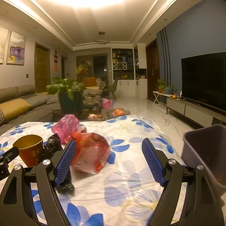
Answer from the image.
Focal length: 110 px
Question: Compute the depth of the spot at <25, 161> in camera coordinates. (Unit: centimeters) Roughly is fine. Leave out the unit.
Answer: 17

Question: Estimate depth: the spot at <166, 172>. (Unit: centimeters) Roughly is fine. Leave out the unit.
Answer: 7

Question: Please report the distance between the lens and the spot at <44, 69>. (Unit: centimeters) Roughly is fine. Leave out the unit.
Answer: 274

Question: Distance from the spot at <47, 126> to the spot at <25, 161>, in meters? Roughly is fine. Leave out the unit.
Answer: 0.32

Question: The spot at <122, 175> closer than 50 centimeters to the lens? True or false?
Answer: True

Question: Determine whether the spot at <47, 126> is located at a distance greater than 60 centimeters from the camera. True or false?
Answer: False

